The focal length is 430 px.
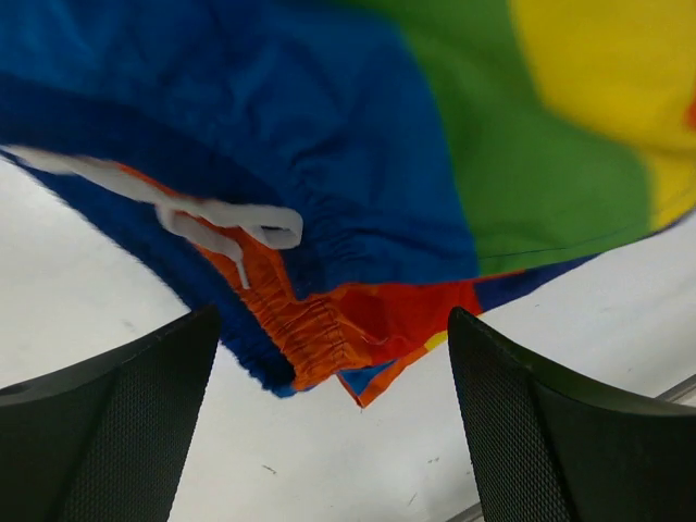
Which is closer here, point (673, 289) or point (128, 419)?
point (128, 419)

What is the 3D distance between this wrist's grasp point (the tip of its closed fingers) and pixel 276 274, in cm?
4.7

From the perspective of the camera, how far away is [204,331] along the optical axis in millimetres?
135

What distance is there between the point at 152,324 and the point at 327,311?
8.7 cm

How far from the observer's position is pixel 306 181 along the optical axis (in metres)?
0.18

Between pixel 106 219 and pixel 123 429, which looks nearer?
pixel 123 429

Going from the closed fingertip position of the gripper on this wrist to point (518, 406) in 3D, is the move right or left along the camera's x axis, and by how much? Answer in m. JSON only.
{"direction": "right", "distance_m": 0.041}

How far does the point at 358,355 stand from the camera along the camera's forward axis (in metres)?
0.20

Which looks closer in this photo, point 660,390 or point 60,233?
point 60,233

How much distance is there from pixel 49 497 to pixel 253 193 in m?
0.12

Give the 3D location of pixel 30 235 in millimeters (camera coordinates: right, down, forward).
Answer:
(-132, -12, 177)

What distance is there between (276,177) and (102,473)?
0.12 m

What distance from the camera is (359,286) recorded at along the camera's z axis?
0.20 meters

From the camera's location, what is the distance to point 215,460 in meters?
0.26

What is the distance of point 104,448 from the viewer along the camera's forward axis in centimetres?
8.1

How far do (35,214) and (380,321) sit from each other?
0.506 ft

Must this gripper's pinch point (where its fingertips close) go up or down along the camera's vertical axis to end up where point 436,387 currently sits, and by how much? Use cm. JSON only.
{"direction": "down", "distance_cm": 6.3}

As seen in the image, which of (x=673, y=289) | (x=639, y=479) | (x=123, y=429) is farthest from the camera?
(x=673, y=289)

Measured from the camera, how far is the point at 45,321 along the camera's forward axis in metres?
0.20

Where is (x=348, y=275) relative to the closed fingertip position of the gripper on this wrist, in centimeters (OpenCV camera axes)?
(0.6, -1.1, 4.7)

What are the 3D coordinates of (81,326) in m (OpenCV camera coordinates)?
(-0.126, 0.030, 0.201)

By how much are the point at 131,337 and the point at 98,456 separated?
14.3 centimetres

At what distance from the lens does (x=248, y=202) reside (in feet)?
0.57

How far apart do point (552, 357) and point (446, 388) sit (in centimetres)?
7.7

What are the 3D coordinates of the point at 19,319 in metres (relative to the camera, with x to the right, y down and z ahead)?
(-0.150, 0.025, 0.192)

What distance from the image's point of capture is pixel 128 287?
0.645 ft

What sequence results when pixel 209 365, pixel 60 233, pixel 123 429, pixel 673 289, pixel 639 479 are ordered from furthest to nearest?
pixel 673 289 > pixel 60 233 > pixel 209 365 > pixel 123 429 > pixel 639 479
